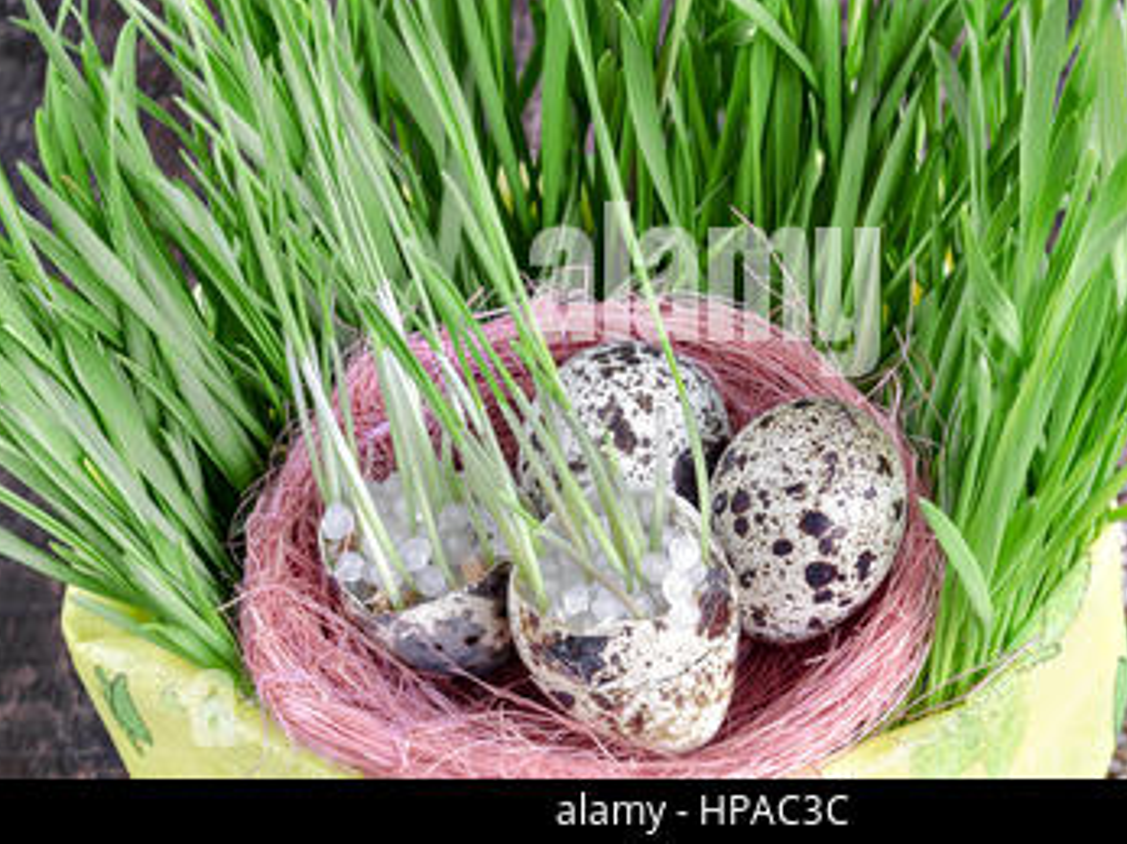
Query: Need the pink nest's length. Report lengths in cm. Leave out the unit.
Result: 8.6
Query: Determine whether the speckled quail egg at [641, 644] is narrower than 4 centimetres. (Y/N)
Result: Y.
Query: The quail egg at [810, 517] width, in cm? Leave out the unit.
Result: 2.4
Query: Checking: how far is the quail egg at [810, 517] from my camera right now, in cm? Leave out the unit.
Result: 28.1
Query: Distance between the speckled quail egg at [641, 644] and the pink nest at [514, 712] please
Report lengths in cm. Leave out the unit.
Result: 2.4
